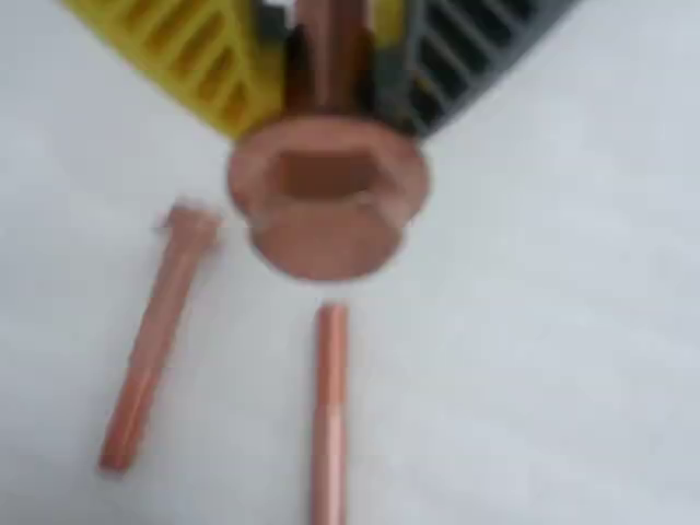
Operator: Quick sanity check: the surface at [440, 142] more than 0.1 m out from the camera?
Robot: yes
